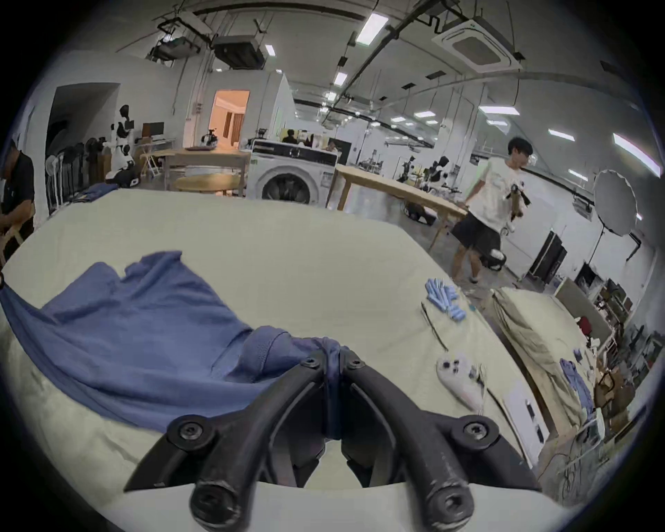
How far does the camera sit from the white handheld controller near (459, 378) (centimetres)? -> 26.1 cm
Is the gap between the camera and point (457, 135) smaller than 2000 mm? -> Nope
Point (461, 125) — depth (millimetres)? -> 4240 mm
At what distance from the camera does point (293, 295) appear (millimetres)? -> 387 mm
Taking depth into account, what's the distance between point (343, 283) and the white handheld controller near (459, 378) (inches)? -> 12.7 in
